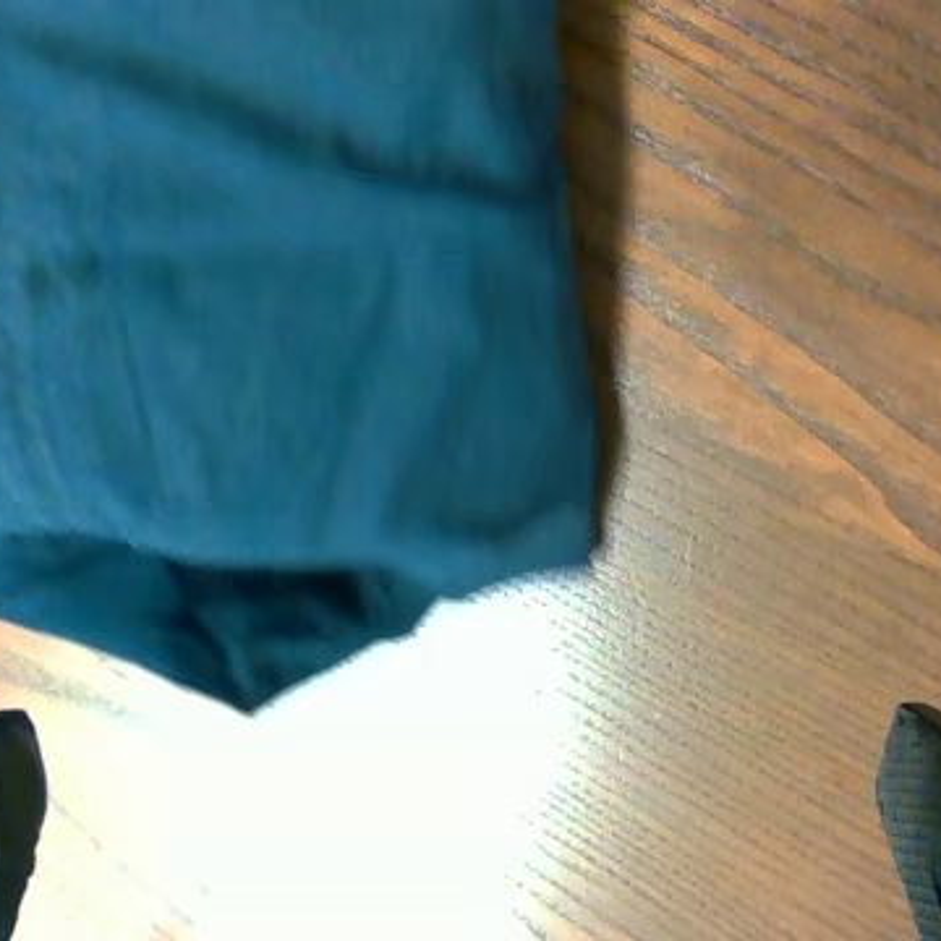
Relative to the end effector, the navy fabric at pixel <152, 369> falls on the left.
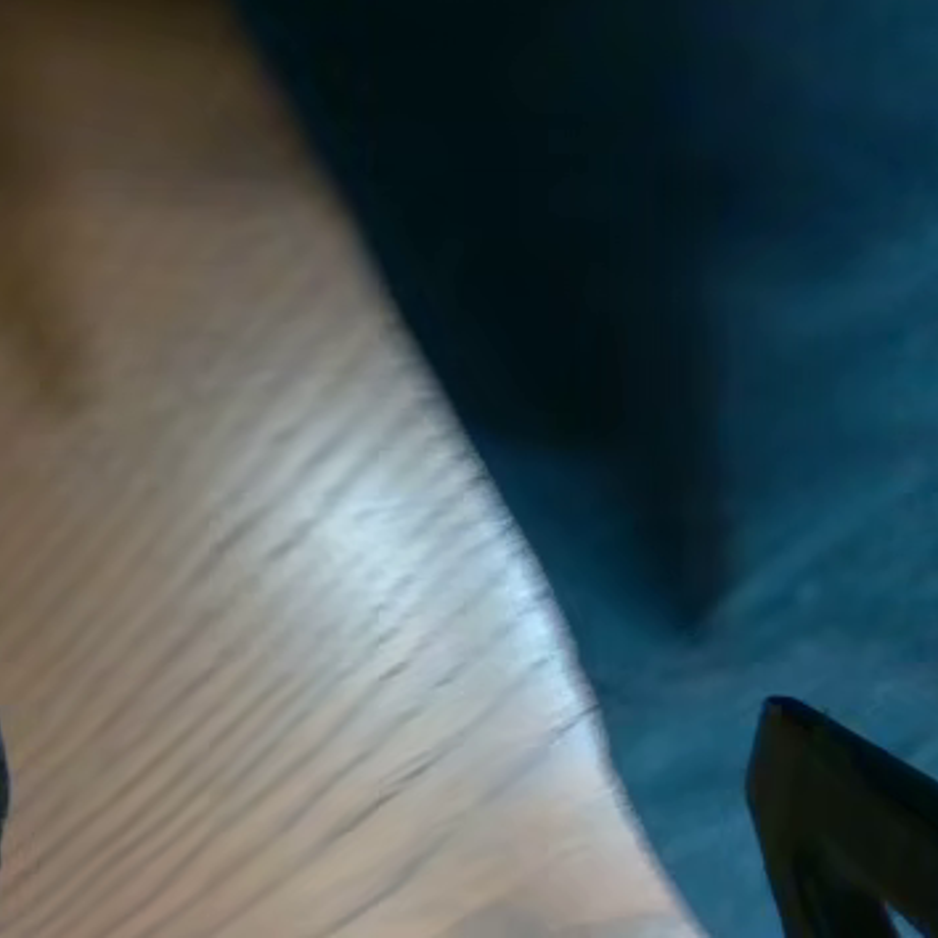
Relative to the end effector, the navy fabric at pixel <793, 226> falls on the right.
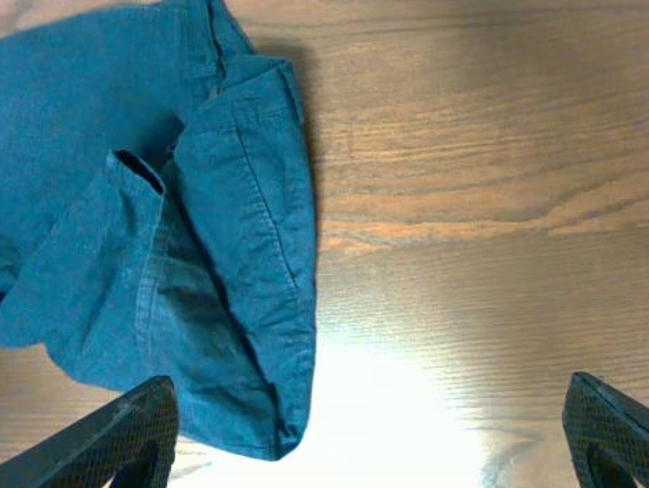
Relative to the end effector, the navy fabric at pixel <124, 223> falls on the left.
